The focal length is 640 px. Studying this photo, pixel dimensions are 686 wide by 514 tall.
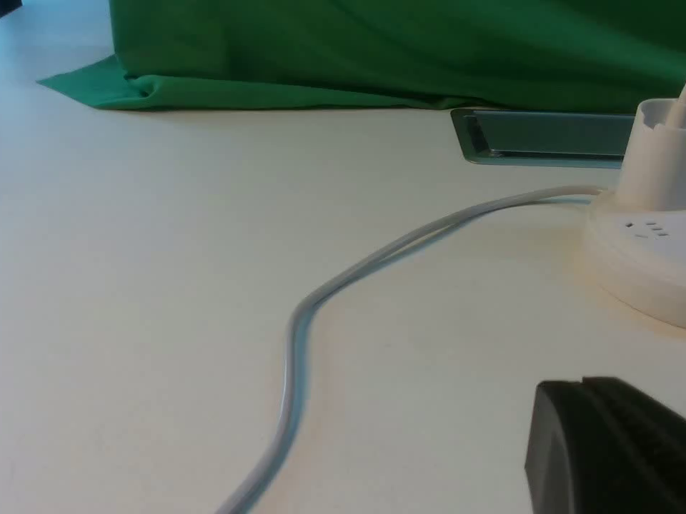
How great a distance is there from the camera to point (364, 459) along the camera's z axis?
0.903 ft

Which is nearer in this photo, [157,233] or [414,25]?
[157,233]

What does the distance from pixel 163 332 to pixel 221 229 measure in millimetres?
103

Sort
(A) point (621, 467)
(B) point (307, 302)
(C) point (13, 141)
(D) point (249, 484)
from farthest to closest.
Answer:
(C) point (13, 141), (B) point (307, 302), (D) point (249, 484), (A) point (621, 467)

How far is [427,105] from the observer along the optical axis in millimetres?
600

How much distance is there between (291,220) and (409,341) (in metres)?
0.137

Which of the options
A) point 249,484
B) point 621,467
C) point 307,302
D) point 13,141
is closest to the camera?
point 621,467

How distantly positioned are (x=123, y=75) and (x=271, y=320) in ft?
1.317

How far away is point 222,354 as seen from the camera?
1.070 ft

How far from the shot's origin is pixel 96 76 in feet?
2.093

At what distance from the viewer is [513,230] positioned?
1.404 feet

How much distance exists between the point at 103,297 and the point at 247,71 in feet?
0.988

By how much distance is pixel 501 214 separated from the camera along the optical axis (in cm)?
44.5

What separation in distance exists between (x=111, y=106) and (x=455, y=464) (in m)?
0.457

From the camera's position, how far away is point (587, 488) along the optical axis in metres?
0.081

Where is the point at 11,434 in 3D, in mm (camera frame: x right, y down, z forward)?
(-145, 78, 281)

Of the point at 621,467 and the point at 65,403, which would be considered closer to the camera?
the point at 621,467

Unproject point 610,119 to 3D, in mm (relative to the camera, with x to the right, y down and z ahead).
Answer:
(237, -122, 579)

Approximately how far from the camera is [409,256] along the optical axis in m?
0.402

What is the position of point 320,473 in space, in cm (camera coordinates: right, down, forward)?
(-0.9, 9.1, 26.9)

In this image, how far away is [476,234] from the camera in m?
0.424

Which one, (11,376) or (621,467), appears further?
(11,376)

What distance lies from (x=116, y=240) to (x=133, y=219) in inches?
1.04
